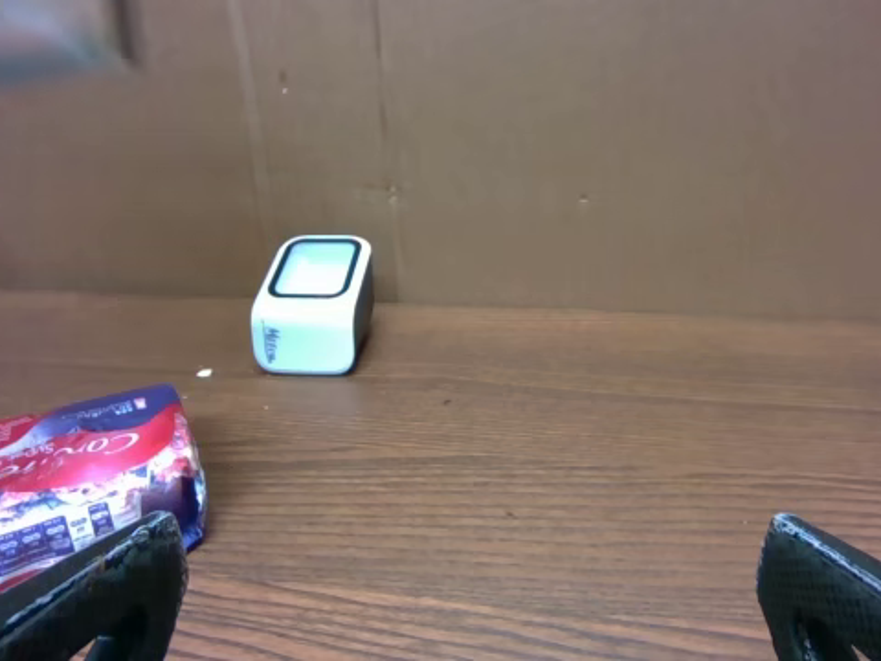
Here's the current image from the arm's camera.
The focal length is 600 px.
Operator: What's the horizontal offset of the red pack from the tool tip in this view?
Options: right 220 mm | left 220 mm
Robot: left 220 mm
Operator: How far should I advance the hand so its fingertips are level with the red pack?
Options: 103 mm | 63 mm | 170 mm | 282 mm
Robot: 170 mm
